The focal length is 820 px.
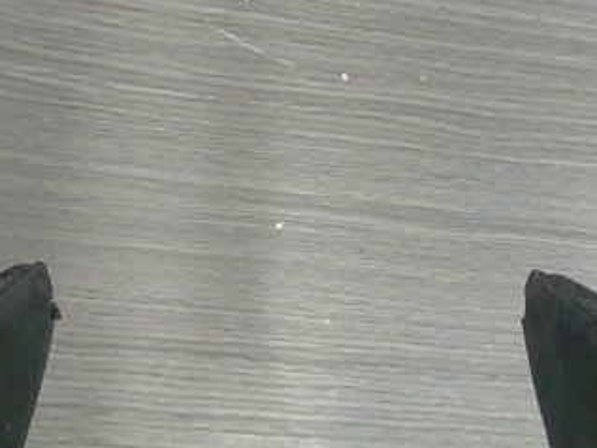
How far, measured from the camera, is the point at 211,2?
35.4cm

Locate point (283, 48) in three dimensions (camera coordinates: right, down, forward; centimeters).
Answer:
(-0.7, -7.8, 35.8)

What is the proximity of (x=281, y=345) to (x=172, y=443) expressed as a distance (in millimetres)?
59

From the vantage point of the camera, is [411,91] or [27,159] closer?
[27,159]

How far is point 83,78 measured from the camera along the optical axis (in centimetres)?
34.2

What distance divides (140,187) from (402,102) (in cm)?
12.2

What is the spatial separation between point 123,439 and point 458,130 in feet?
0.645

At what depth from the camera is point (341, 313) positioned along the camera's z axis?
35.2 cm

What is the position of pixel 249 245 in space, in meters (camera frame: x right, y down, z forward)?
(-0.021, 0.009, 0.347)

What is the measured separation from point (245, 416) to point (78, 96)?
0.151 metres

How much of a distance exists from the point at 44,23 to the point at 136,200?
0.279 ft

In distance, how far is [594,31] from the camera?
0.387 metres

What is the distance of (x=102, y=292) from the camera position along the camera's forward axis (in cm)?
33.5

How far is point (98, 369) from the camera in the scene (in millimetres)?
332

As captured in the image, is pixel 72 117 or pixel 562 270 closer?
pixel 72 117

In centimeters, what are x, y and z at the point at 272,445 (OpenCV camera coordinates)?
(-1.1, 9.1, 34.2)

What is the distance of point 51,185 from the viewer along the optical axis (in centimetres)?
33.5

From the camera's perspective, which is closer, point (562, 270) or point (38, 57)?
point (38, 57)

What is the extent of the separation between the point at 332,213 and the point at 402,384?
7.9 centimetres

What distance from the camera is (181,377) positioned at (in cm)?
33.8

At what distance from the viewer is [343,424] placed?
348mm
